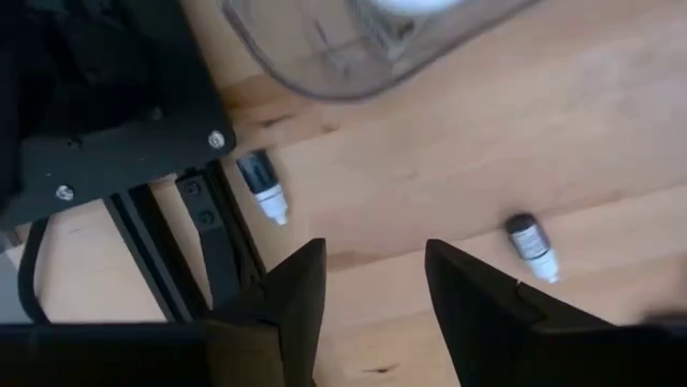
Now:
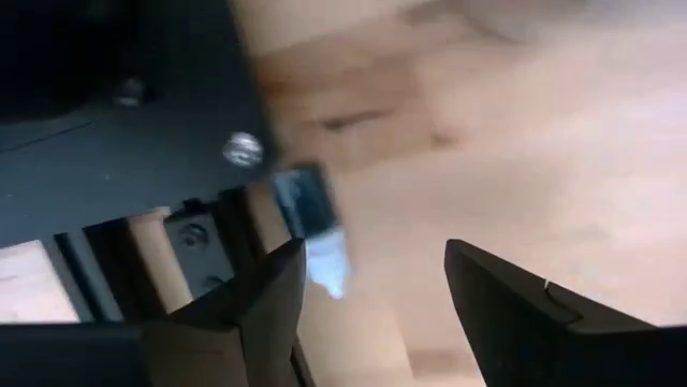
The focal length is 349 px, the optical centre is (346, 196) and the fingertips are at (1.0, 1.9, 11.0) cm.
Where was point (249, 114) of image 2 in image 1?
[220, 120]
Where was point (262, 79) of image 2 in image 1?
[226, 101]
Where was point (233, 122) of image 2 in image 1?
[211, 125]
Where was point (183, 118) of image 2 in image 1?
[184, 125]
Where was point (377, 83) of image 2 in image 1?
[287, 99]
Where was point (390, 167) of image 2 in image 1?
[301, 144]
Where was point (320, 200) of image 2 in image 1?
[267, 169]
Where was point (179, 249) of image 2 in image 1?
[185, 196]
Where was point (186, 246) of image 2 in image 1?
[189, 193]
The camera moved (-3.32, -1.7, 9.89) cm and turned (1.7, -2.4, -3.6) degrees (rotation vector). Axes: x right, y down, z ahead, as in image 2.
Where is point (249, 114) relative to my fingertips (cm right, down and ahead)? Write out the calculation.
In image 1: (220, 120)
Lens distortion: small
Without the rotation = (220, 120) rotated by (-1.7, 2.4, 3.6) degrees = (242, 125)
Shift in y = 125 - 114 = 11 px
Pixels from centre = 125 - 196 = -71 px
Depth = (focal length · move down - pixels from centre · move ahead) / shift = (349 · (-1.7) - (-71) · 9.89) / 11 = (-593.3 - (-702.19)) / 11 = 108.89 / 11 = 9.9 cm
Right of the camera = (x - centre x) · depth / focal length = (249 - 346) · 9.9 / 349 = -2.8 cm
Down from the camera = (y - centre y) · depth / focal length = (114 - 196) · 9.9 / 349 = -2.3 cm
From the fingertips = (right, down, depth) - fingertips = (-2.8, -2.3, 9.9) - (1.0, 1.9, 11.0) = (-3.8, -4.2, -1.1) cm
Between the fingers? no
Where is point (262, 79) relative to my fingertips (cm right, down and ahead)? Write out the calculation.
In image 1: (226, 101)
Lens distortion: small
Without the rotation = (226, 101) rotated by (-1.7, 2.4, 3.6) degrees = (249, 106)
Shift in y = 106 - 79 = 27 px
Pixels from centre = 106 - 196 = -90 px
Depth = (focal length · move down - pixels from centre · move ahead) / shift = (349 · (-1.7) - (-90) · 9.89) / 27 = (-593.3 - (-890.1)) / 27 = 296.8 / 27 = 11.0 cm
Right of the camera = (x - centre x) · depth / focal length = (262 - 346) · 11.0 / 349 = -2.6 cm
Down from the camera = (y - centre y) · depth / focal length = (79 - 196) · 11.0 / 349 = -3.7 cm
From the fingertips = (right, down, depth) - fingertips = (-2.6, -3.7, 11.0) - (1.0, 1.9, 11.0) = (-3.6, -5.6, 0.0) cm
Between the fingers? no
